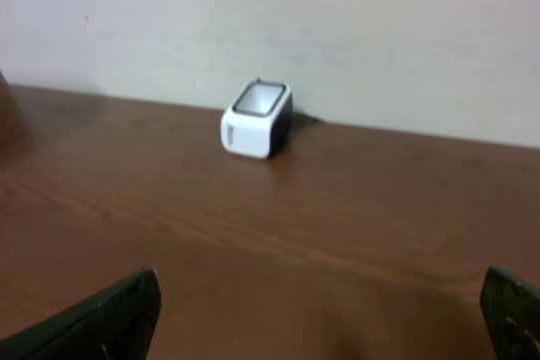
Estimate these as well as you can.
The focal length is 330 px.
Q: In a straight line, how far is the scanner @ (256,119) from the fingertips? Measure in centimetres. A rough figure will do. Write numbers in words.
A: Forty-four centimetres.
